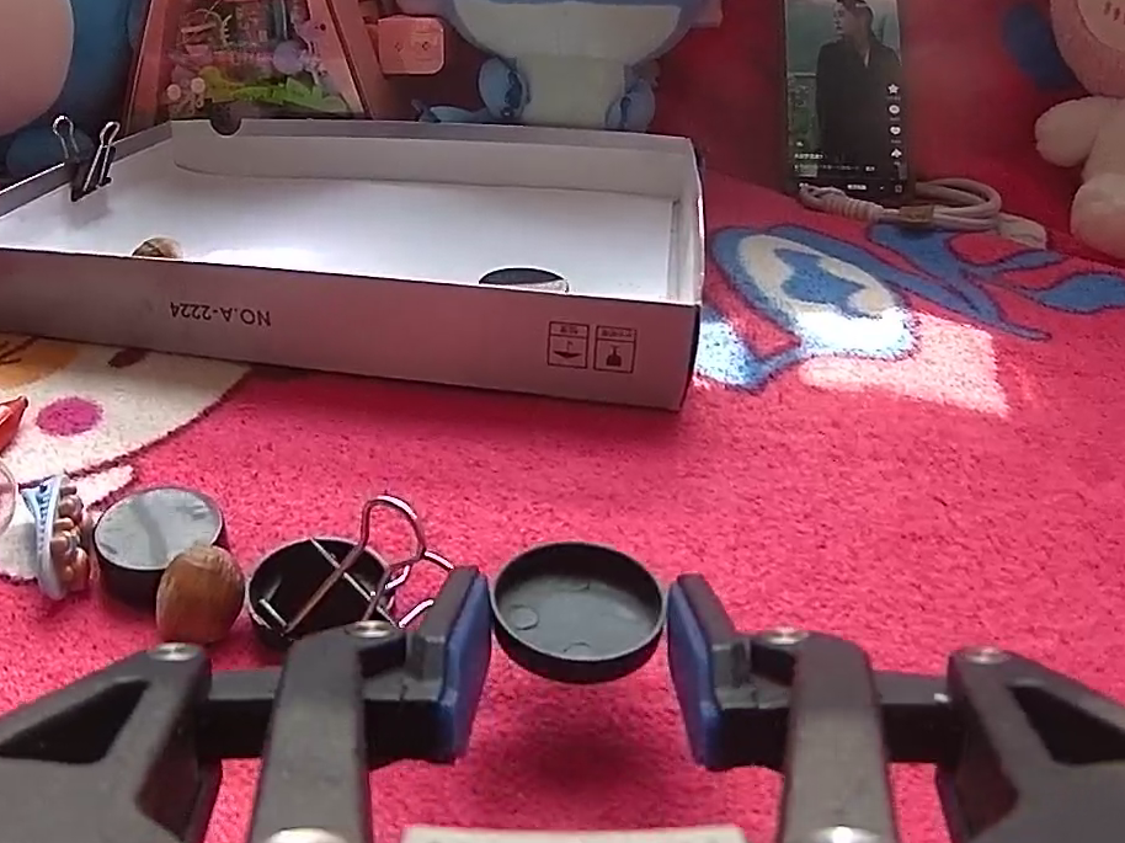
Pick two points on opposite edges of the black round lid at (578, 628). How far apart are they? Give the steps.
Real size: about 2.5 cm
Edges: (578, 543), (578, 683)
Apparent size = 683 - 543 = 140 px
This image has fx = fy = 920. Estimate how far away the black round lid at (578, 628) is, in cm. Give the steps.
Distance from the camera = focal length * real size / apparent size = 920 * 2.5 / 140 = 16.4 cm
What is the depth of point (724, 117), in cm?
53.6
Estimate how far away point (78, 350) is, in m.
0.290
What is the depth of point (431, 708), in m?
0.091
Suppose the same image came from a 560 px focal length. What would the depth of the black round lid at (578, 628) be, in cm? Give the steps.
Distance from the camera = focal length * real size / apparent size = 560 * 2.5 / 140 = 10.0 cm
